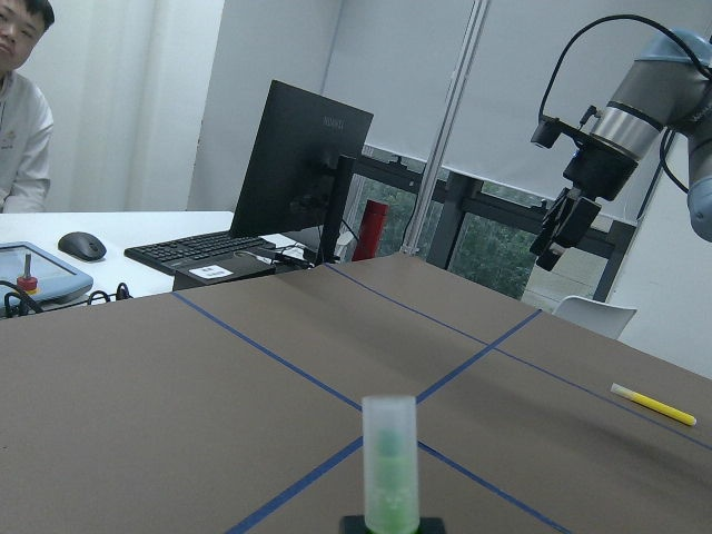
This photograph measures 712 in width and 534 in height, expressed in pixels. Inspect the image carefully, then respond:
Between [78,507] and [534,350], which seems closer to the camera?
[78,507]

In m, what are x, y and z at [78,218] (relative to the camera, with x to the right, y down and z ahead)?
(-0.704, -0.128, 1.309)

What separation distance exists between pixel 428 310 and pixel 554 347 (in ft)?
0.851

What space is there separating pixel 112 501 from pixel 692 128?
735mm

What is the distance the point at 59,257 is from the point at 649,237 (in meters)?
2.127

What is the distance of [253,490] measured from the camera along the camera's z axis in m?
0.452

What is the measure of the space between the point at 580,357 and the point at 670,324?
137.2 centimetres

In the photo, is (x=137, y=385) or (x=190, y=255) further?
(x=190, y=255)

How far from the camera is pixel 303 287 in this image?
0.968m

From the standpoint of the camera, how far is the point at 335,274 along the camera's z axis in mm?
1102

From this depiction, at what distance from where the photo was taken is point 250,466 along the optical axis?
47.8cm

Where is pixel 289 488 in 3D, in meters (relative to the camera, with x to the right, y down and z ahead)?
(-0.060, 0.198, 0.465)

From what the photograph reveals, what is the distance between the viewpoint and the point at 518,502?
53.5cm

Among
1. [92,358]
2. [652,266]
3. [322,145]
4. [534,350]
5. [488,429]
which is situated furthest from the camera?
[652,266]

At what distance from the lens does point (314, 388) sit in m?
0.640

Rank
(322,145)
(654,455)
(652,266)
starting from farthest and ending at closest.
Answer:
1. (652,266)
2. (322,145)
3. (654,455)

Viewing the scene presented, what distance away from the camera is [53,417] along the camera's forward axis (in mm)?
470

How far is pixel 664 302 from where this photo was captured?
2108mm

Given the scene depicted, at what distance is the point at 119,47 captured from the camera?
229.9 cm

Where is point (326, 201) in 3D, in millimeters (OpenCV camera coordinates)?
(-76, -174, 1337)

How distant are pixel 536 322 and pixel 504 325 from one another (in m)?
0.129

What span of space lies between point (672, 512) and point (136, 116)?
2520 millimetres

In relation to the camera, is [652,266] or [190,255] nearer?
[190,255]
